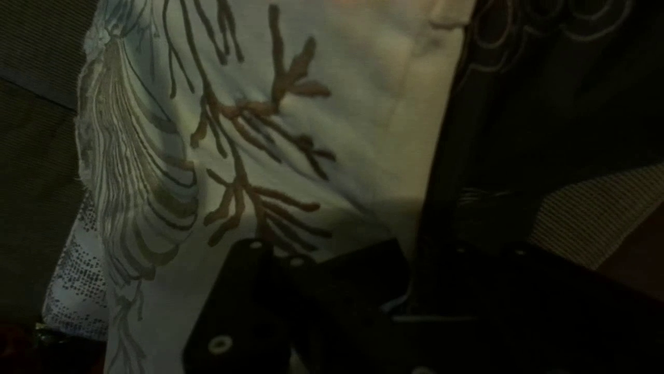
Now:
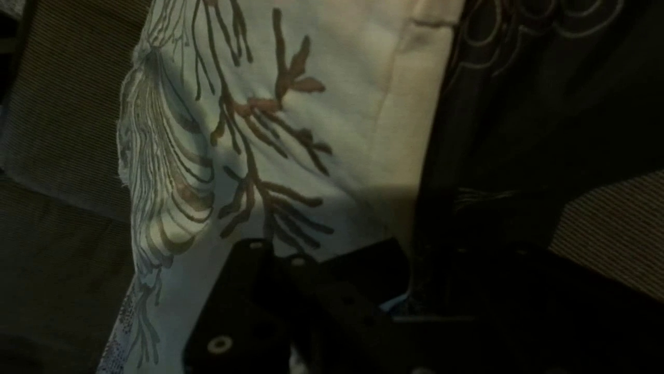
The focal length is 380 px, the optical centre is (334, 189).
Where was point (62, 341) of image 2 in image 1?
[9, 256]
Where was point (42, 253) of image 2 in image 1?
out of view
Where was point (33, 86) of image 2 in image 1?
out of view
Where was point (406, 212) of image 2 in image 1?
moved
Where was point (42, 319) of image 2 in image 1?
out of view
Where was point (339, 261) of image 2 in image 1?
on the gripper
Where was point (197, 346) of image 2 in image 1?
on the gripper
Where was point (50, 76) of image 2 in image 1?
out of view
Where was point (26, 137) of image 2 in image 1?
out of view
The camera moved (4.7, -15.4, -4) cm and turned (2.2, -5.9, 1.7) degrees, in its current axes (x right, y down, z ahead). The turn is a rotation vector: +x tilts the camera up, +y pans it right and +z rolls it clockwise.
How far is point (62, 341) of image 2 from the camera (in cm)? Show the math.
Same point in image 1: (9, 256)
Lens distortion: small
With the camera's turn undone = (9, 256) rotated by (-2.2, 5.9, -1.7) degrees = (71, 274)
Shift in y = 274 - 341 = -67 px
Pixels from centre = 274 - 189 = 85 px
Depth = (focal length · move down - pixels from centre · move ahead) / shift = (380 · (-15.4) - 85 · (-4)) / (-67) = (-5852 - (-340)) / (-67) = -5512 / (-67) = 82.3 cm
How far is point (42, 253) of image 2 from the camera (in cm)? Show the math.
Same point in image 1: out of view, so can't triangulate
Estimated depth ≈ 73.2 cm
